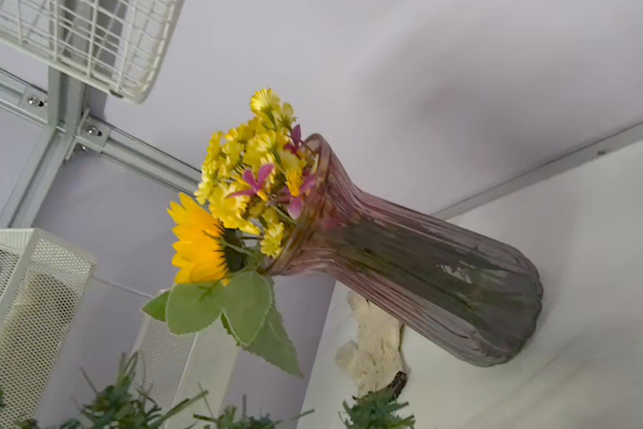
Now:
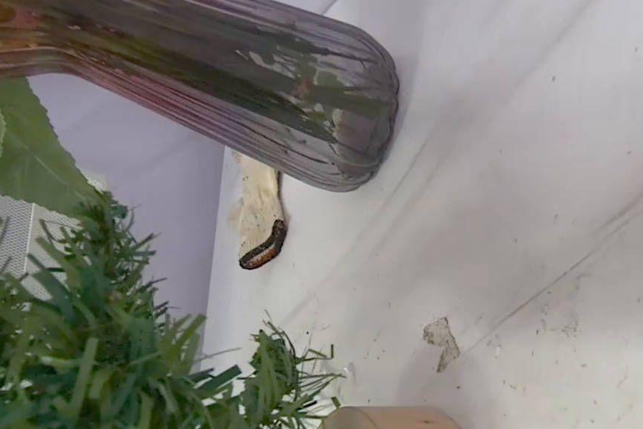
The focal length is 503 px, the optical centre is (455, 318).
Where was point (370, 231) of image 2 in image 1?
[505, 403]
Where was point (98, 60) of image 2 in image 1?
[350, 268]
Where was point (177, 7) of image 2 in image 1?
[408, 236]
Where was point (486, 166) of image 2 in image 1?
[631, 378]
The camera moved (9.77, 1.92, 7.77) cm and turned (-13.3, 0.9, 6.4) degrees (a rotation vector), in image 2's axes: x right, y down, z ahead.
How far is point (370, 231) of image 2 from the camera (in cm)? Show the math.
Same point in image 1: (505, 403)
Lens distortion: small
With the camera's turn undone = (505, 403) rotated by (13.3, -0.9, -6.4) degrees = (499, 280)
Parallax in x = 499 − 370 = 129 px
Pixels from centre = 499 − 455 = 44 px
Depth = (focal length × move right − pixels from centre × move ahead) ÷ parallax = (503 × 9.77 − 44 × 7.77) ÷ 129 = (4914.31 − 341.88) ÷ 129 = 4572.43 ÷ 129 = 35.4 cm
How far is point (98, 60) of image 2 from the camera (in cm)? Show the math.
Same point in image 1: (350, 268)
Lens distortion: small, but non-square pixels can throw off triangulation
Depth ≈ 26.1 cm
